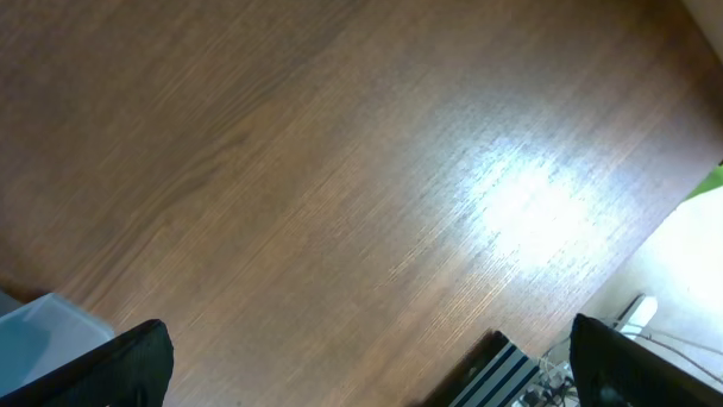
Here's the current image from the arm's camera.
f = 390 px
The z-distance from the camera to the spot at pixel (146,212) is 13 inches.
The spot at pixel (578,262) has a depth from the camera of 16 inches.
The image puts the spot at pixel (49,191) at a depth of 12 inches.
